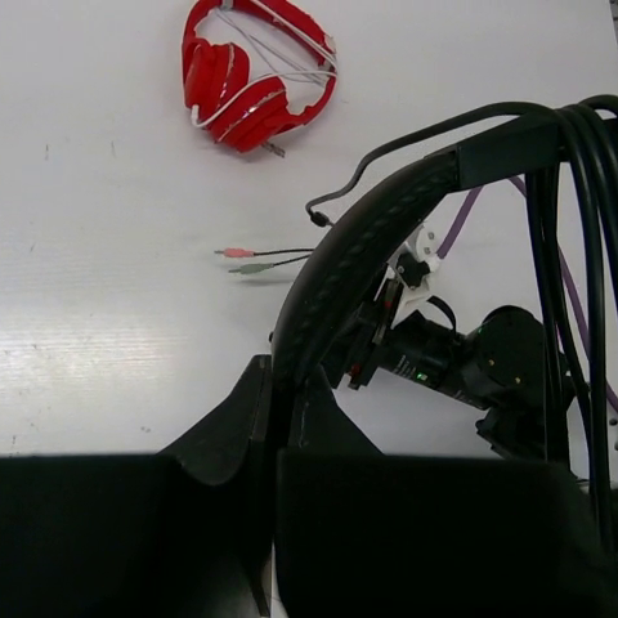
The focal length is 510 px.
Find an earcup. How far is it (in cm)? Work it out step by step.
Location: (256, 115)
Edge pixels: (228, 145), (285, 87)
Apparent span = sqrt((285 - 228)^2 + (145 - 87)^2) = 81 px
Physical span: about 8.4 cm
Distance = focal length * physical span / apparent span = 510 * 8.4 / 81 = 52.9 cm
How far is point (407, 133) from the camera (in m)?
0.64
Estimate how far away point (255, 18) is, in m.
0.60
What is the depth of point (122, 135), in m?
0.54
